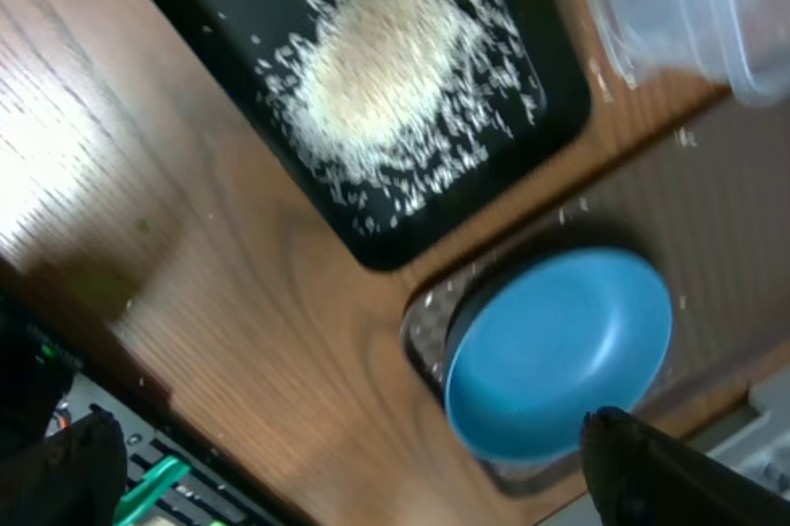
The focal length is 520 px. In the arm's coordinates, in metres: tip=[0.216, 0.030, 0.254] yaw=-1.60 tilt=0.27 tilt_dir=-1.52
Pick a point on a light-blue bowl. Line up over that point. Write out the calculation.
Light-blue bowl: pixel (559, 340)
Where the gripper would land: (237, 132)
Offset right in the picture ≈ 0.267 m
Offset up in the picture ≈ -0.195 m
Picture right, in the arm's axes = (cos(yaw), sin(yaw)) = (cos(-1.60), sin(-1.60)) = (-0.029, -1.000)
Picture up, in the arm's axes = (-sin(yaw), cos(yaw)) = (1.000, -0.029)
Move = offset right × picture right + offset up × picture up = 0.267 × (-0.029, -1.000) + (-0.195) × (1.000, -0.029) = (-0.203, -0.261) m
Target = tip + move = (0.216, 0.030) + (-0.203, -0.261) = (0.013, -0.231) m
Distance to move = √((-0.203)² + (-0.261)²) = 0.331 m
Already lined up (within 0.02 m)? 0.331 ≥ 0.02, so no
